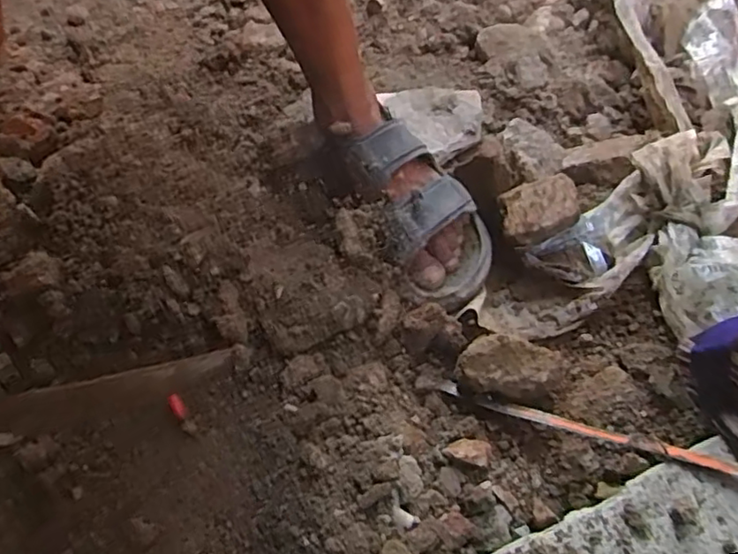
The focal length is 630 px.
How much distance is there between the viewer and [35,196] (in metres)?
0.554

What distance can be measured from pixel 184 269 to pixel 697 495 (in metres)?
0.384

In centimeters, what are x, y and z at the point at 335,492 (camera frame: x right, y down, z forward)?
(-2.2, 14.6, 42.8)

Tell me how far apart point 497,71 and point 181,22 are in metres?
0.411

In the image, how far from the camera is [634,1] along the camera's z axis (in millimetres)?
712

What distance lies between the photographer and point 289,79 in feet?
2.377

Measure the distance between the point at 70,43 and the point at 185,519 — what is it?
622mm

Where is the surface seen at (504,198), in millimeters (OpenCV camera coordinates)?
(120, -69, 552)

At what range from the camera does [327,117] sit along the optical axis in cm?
57.3

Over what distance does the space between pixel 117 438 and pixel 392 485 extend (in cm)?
20.8

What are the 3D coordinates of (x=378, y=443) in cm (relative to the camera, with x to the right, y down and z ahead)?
(0.7, 11.7, 44.1)

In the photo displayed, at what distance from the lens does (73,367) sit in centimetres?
48.1

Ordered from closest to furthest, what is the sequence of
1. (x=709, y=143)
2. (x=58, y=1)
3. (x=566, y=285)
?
(x=566, y=285) < (x=709, y=143) < (x=58, y=1)

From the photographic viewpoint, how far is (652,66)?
66.7cm

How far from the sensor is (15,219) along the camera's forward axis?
1.796 ft

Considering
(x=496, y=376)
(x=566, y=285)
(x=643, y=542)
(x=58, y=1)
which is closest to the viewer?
(x=643, y=542)

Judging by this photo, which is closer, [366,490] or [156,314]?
[366,490]

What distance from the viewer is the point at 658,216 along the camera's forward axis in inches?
21.27

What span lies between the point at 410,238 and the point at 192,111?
11.96 inches

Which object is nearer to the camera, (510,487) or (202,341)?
(510,487)

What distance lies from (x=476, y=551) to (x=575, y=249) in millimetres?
282

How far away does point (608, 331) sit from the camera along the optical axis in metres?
0.519

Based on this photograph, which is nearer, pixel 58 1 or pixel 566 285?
pixel 566 285
